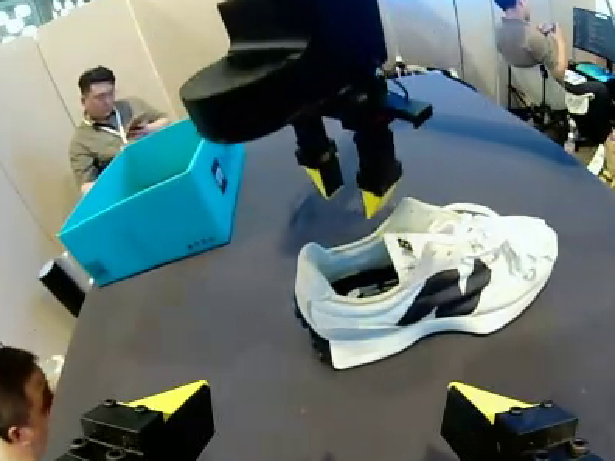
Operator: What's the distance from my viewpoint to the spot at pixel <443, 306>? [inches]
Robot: about 10.6 in
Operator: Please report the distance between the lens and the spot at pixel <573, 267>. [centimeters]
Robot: about 29.8 cm
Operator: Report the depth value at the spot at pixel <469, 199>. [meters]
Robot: about 0.443 m
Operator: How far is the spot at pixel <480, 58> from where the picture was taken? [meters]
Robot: about 1.839 m
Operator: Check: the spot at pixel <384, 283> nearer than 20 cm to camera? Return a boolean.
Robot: false
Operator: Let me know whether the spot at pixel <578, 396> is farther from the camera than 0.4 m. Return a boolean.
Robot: false
